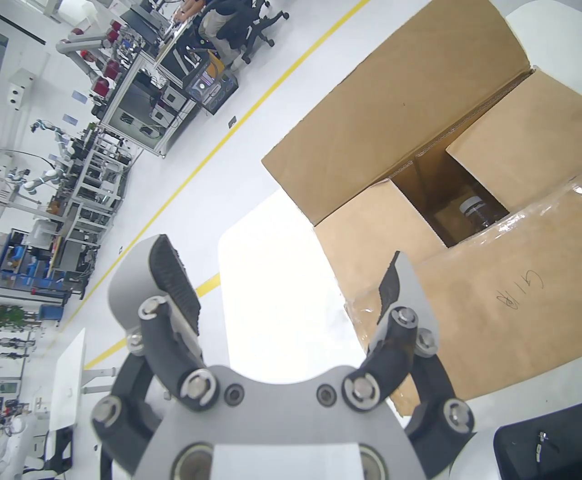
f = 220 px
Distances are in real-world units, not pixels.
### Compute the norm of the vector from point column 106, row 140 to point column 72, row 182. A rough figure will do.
4 feet

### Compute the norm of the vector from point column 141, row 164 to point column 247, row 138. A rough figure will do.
10 feet

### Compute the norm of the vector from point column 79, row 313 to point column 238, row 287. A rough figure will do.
17 feet

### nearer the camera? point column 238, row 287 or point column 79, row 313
point column 238, row 287

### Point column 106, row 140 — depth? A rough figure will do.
14 feet

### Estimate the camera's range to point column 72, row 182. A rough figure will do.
13 feet

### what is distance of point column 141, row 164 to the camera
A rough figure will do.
13 feet

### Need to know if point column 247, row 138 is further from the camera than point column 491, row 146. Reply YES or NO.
YES

